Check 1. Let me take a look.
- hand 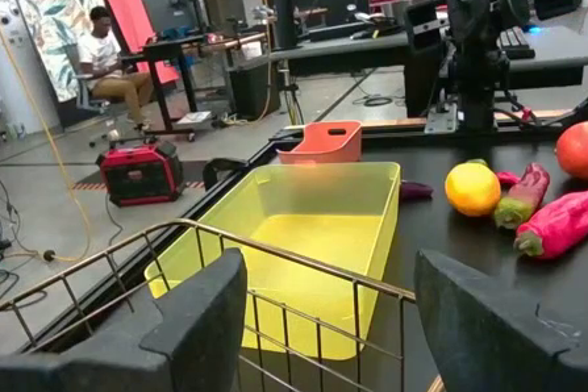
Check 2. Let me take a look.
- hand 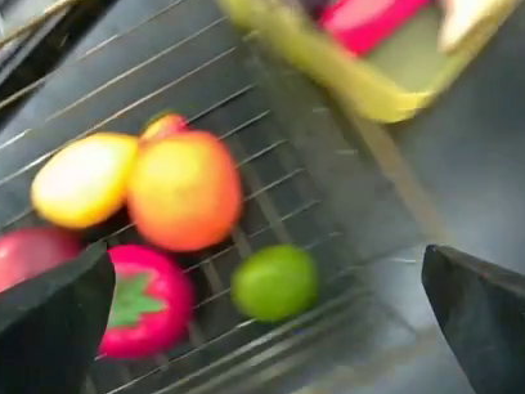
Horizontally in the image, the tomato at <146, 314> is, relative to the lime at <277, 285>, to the left.
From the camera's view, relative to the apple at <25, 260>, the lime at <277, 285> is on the right.
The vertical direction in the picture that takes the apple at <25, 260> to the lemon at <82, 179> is up.
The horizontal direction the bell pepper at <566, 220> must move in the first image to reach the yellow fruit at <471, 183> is left.
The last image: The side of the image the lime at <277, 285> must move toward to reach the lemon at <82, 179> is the left.
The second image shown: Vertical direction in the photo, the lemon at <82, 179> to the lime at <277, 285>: down.
